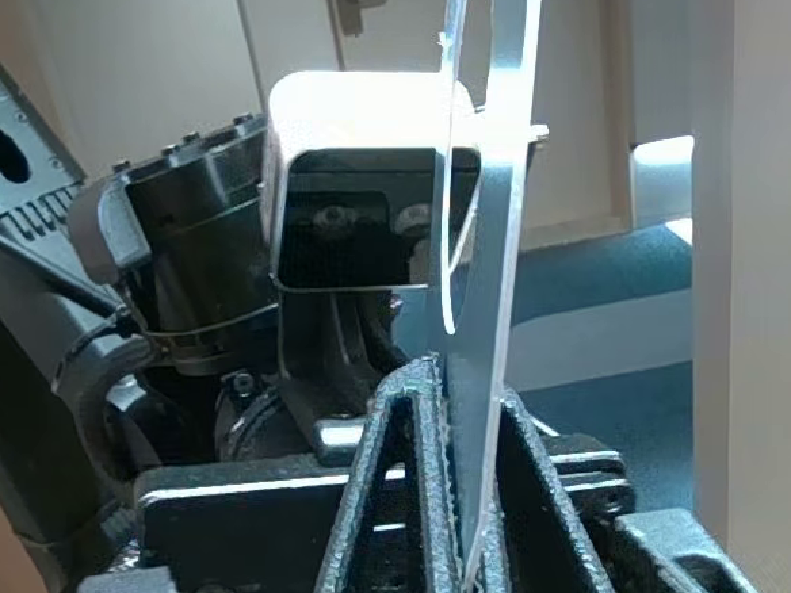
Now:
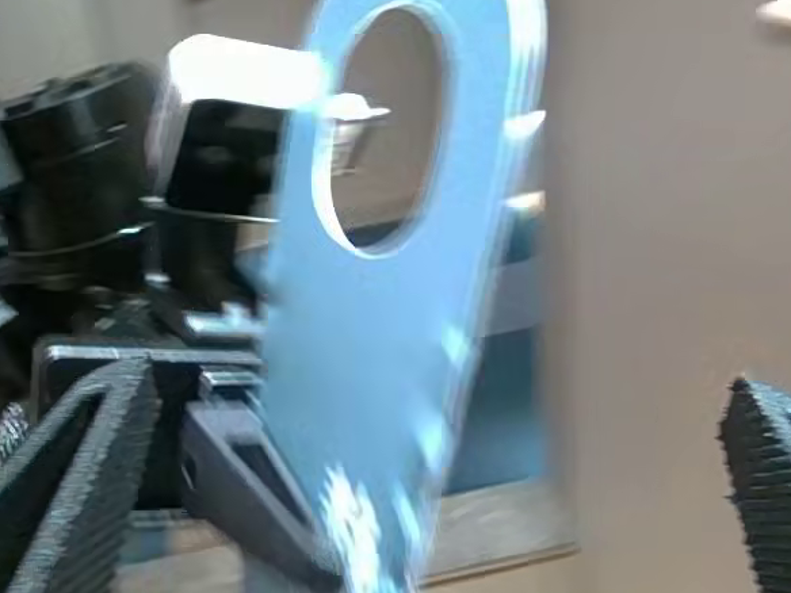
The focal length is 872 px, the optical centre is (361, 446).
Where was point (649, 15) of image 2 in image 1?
out of view
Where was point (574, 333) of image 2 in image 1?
[727, 387]
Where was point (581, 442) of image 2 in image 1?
[732, 500]
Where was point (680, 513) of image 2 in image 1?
out of view
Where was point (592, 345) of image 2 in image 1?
[747, 402]
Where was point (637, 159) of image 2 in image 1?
out of view
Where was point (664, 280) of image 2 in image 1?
out of view
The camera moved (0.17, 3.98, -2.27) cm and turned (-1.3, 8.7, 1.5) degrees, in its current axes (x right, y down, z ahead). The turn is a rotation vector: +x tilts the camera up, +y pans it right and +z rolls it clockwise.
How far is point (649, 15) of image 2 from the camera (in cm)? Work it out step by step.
In image 1: out of view, so can't triangulate
Depth: about 66.1 cm
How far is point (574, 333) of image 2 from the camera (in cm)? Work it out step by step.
In image 1: (727, 387)
Lens distortion: small
Corrected for the turn = (727, 387) rotated by (1.3, -8.7, -1.5) degrees = (578, 363)
Disparity in y = 363 - 333 = 30 px
Pixels from centre = 363 - 446 = -83 px
Depth = (focal length * move down - pixels from centre * move ahead) / disparity = (872 * 3.98 - (-83) * (-2.27)) / 30 = (3470.56 - 188.41) / 30 = 3282.15 / 30 = 109.4 cm
